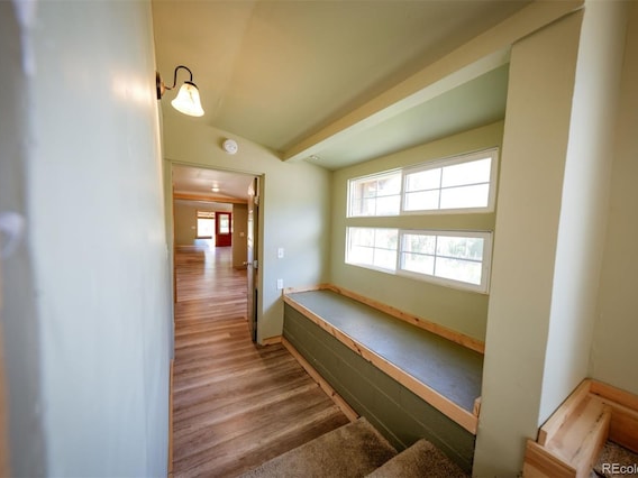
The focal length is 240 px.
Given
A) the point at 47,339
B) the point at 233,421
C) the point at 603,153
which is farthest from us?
the point at 233,421

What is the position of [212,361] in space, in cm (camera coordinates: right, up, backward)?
(-108, -125, -241)

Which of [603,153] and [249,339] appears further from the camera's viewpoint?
[249,339]

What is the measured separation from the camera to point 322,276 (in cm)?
308

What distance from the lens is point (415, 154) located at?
6.88 ft

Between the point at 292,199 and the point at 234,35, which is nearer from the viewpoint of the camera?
the point at 234,35

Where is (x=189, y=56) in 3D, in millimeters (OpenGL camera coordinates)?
(-755, 1063, -1381)

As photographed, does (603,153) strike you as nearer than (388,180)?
Yes

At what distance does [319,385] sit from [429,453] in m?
1.11

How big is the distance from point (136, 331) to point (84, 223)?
0.39 m

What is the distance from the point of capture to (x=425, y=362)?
1.51 m

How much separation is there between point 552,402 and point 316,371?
173 centimetres

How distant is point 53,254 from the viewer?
213 millimetres

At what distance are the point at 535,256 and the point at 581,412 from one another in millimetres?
776

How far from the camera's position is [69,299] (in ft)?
0.78

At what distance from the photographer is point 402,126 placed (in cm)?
177

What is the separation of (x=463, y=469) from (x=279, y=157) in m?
2.71

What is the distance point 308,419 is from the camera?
178cm

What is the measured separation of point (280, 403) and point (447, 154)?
7.79 ft

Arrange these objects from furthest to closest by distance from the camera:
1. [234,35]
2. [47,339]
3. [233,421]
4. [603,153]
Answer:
[233,421] > [234,35] > [603,153] > [47,339]

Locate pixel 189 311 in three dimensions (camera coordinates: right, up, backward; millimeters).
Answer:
(-1976, -1105, -3614)

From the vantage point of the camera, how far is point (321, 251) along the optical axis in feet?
9.97

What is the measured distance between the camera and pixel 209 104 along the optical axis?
1.90 metres
